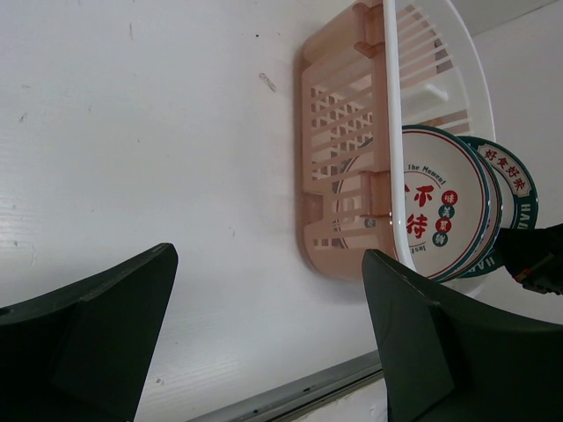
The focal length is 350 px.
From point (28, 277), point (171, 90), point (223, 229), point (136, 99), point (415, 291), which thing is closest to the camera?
point (415, 291)

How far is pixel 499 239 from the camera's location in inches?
16.81

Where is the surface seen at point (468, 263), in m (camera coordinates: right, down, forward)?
(0.204, 0.054, 0.373)

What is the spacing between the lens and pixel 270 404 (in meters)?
0.41

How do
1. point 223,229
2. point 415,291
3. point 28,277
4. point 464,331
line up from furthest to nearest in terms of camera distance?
1. point 223,229
2. point 28,277
3. point 415,291
4. point 464,331

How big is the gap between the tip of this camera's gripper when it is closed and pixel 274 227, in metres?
0.28

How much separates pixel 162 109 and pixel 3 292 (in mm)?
205

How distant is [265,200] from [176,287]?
151 mm

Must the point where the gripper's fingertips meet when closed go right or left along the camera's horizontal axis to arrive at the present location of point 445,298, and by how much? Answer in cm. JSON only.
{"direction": "right", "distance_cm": 4.8}

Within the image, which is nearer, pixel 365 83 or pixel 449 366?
pixel 449 366

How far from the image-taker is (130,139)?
0.32 meters

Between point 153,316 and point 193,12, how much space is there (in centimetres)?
36.1

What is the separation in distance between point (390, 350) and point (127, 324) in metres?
0.08

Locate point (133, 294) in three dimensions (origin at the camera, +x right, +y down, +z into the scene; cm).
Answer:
(-4.7, 2.6, 11.0)

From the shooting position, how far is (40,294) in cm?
26.3

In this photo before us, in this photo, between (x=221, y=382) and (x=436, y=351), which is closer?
(x=436, y=351)

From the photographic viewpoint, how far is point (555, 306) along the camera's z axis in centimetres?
70.8

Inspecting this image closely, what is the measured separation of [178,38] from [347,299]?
16.14 inches

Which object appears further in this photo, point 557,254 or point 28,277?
point 557,254

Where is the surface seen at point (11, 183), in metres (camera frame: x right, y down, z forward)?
(-0.201, -0.023, 0.255)

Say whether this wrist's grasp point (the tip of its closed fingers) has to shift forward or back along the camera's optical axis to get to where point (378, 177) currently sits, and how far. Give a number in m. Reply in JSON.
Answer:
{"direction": "forward", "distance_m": 0.185}

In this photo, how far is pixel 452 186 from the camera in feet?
1.31

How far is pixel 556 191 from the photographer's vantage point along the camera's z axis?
0.72 m

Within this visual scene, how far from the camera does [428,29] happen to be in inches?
19.88

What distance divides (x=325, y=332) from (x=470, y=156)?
0.952 feet

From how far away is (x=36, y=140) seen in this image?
10.55 inches

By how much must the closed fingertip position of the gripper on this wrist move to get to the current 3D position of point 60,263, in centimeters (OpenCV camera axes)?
(-17.1, 2.3, 12.4)
